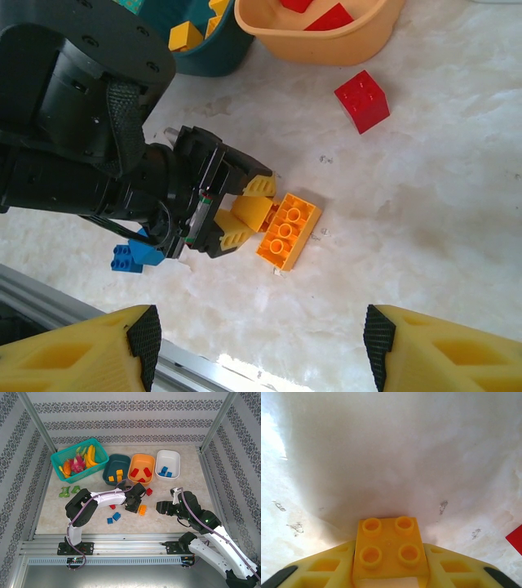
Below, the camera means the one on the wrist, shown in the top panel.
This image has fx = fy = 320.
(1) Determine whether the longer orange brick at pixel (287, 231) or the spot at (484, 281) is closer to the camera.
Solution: The spot at (484, 281).
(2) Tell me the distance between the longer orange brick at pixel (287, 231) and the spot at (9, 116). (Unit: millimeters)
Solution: 219 mm.
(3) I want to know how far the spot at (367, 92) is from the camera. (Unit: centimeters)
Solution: 26.7 cm.
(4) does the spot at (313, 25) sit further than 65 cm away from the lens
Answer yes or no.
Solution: No.
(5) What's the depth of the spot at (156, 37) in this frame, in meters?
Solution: 0.162 m.
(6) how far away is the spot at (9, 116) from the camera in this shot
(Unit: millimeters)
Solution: 137 mm.
